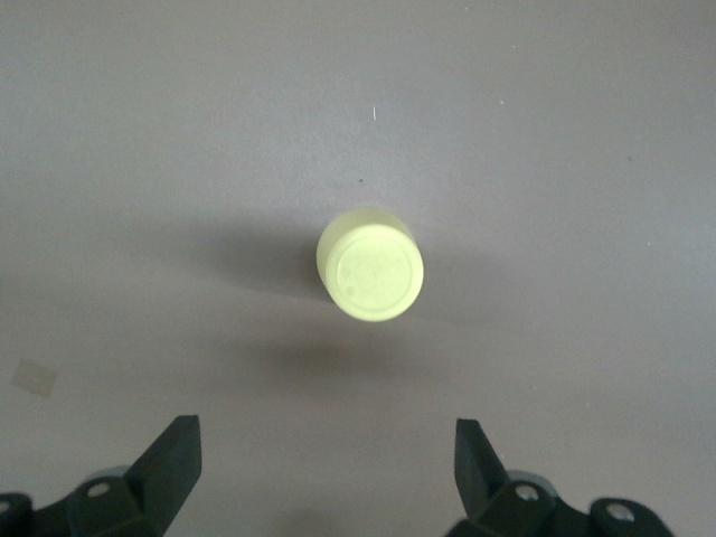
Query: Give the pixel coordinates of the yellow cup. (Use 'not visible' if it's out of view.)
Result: (x=371, y=264)
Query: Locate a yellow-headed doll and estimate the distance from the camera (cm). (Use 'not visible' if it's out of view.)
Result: not visible
